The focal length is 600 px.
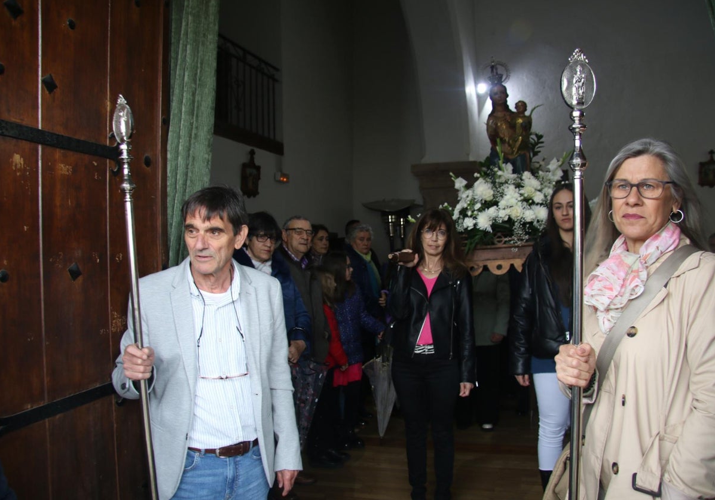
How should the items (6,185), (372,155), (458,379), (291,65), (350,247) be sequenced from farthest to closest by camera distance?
(372,155), (291,65), (350,247), (458,379), (6,185)

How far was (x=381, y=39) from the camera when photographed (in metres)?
9.02

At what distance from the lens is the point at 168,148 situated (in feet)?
7.91

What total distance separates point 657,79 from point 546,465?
20.5 ft

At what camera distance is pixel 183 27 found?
252cm

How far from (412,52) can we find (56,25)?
569 cm

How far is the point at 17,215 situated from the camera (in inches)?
67.8

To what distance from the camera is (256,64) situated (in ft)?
23.7

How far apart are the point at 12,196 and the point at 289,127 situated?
5688 millimetres

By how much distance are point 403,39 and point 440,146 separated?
2332mm

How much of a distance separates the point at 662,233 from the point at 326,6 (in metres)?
7.40

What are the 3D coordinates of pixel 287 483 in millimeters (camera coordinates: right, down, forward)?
(-233, 782, 2004)

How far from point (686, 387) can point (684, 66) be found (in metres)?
7.09

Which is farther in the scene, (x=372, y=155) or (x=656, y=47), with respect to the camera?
(x=372, y=155)

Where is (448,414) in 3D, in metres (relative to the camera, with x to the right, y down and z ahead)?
(0.47, 0.86, 3.14)

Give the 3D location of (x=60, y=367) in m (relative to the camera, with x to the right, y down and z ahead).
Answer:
(-0.93, 0.37, 1.87)

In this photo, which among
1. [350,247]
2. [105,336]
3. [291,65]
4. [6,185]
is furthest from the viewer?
[291,65]

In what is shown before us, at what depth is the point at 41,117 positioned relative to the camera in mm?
1799

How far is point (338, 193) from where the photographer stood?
336 inches

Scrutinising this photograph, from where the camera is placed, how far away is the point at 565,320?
277 centimetres

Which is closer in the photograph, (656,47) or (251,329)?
(251,329)

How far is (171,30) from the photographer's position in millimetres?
2509

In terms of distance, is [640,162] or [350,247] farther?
[350,247]
